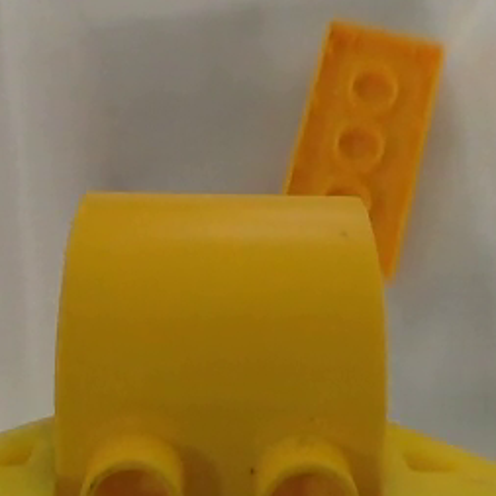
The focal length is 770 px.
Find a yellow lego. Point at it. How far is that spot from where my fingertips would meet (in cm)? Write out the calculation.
Where the fingertips would meet: at (216, 466), depth ≈ 9.3 cm
Yellow lego: at (375, 85), depth ≈ 20.1 cm
Forward = object depth − fingertip depth = 20.1 − 9.3 = 10.8 cm
Right of the fingertips ≈ 4.2 cm
Down from the fingertips ≈ -5.8 cm
Total distance = √(forward² + right² + down²) = √(10.8² + 4.2² + (-5.8)²) = 13.0 cm
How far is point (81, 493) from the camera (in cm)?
7.0
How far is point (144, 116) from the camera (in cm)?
21.8
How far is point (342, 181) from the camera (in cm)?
19.2
